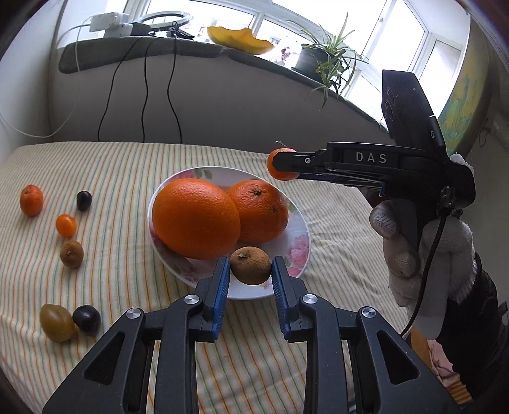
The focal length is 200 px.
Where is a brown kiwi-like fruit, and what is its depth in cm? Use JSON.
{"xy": [250, 266], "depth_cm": 11.3}
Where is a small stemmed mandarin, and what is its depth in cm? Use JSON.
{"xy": [283, 176], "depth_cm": 17.7}
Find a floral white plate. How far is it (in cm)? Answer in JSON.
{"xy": [296, 236], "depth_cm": 22.2}
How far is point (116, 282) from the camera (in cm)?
13.6
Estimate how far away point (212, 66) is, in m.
0.356
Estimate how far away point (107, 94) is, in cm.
29.8
